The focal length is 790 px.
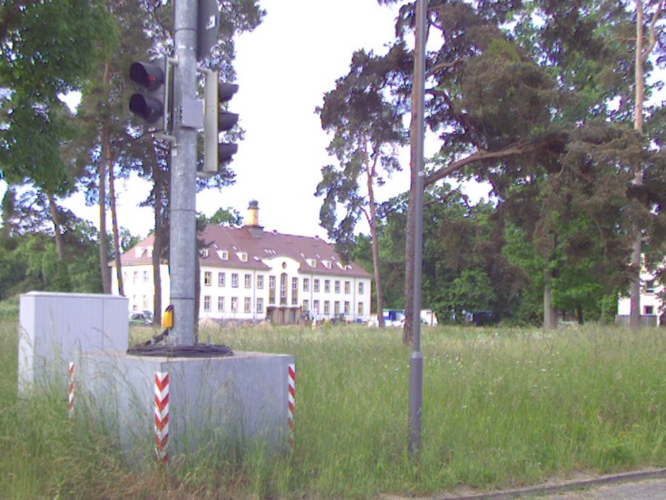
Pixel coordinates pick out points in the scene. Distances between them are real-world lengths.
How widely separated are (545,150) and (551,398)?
12062 mm

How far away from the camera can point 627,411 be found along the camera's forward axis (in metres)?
8.95

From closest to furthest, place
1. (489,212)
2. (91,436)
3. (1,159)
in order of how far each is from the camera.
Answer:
(91,436) → (1,159) → (489,212)

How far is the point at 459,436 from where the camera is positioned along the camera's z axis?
7.57m

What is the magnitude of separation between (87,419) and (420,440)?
9.37 ft

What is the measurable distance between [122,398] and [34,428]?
681 millimetres

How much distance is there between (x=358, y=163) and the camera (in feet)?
237

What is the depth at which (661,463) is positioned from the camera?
26.0ft

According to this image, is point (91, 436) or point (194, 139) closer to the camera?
point (91, 436)

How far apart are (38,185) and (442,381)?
14775mm

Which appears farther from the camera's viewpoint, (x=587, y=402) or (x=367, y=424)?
(x=587, y=402)

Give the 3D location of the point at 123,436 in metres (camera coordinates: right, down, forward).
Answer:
(-1.59, 1.36, 5.75)

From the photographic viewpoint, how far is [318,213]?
72623mm

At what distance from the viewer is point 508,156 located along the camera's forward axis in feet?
68.9

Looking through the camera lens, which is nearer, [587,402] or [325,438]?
[325,438]

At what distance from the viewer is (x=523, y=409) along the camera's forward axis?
8.11 meters

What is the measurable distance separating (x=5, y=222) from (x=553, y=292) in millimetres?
43201

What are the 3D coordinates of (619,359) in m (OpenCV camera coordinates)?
(3.45, 1.31, 10.02)

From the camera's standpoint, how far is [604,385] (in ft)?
30.2

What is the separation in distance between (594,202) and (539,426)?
13333mm

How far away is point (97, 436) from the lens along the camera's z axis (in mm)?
5532

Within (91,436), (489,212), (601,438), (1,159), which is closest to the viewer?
(91,436)

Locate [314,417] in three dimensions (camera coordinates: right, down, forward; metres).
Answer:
(-0.19, 1.55, 7.54)
